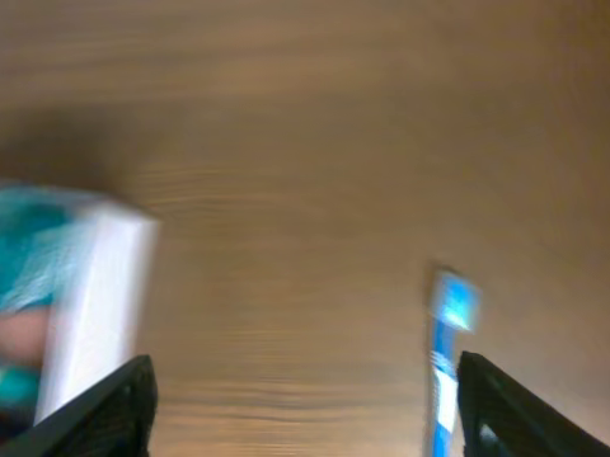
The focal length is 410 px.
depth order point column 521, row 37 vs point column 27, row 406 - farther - Point column 521, row 37.
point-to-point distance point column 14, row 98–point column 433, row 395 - 0.446 meters.
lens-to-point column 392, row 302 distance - 0.332 meters.
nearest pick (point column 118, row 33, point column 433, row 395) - Point column 433, row 395.
